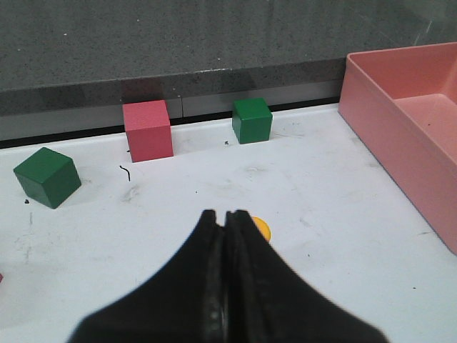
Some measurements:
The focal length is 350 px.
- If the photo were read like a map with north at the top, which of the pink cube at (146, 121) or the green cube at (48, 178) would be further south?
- the green cube
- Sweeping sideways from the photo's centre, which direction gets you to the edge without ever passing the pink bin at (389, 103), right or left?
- left
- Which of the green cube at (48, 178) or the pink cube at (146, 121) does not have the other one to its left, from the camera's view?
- the green cube
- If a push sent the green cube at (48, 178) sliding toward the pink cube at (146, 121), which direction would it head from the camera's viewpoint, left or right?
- right
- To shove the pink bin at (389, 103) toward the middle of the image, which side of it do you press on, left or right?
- right
